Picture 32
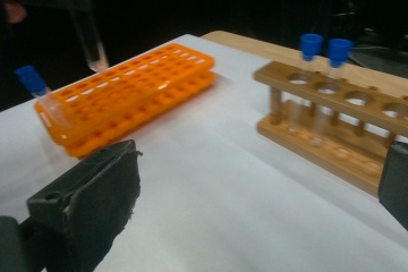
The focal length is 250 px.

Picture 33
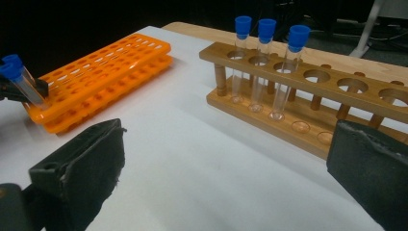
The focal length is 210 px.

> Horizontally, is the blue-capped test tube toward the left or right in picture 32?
Left.
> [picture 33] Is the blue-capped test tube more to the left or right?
Right.
